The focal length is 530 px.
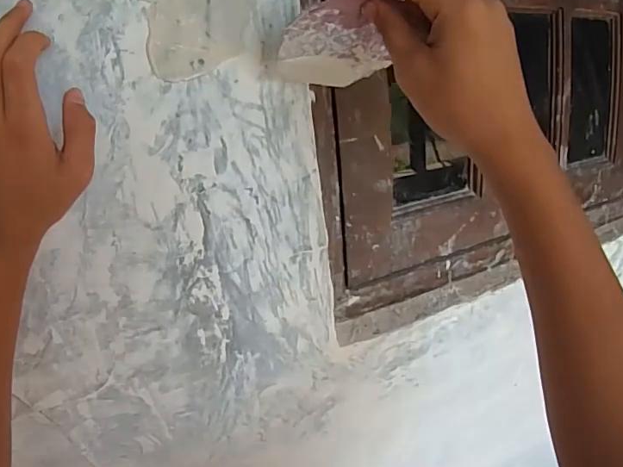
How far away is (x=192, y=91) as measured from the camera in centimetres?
35.6

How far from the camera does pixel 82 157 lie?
30.3cm

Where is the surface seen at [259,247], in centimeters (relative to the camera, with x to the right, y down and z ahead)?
(-4.2, 1.1, 42.4)

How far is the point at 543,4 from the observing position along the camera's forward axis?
50.9 cm

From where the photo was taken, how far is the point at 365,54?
14.01 inches

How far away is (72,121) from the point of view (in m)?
0.298

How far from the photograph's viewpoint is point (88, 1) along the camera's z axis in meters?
0.301

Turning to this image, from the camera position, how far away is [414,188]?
531mm

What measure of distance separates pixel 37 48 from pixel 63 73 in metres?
0.048

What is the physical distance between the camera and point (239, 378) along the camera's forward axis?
461mm

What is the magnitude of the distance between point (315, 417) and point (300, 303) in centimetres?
14.1

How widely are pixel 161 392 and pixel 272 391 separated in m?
0.107

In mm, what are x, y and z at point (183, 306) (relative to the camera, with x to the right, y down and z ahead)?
(-102, 57, 411)

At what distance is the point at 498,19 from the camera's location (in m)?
0.264

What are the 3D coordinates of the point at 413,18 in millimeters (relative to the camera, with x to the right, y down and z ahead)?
(62, -126, 289)
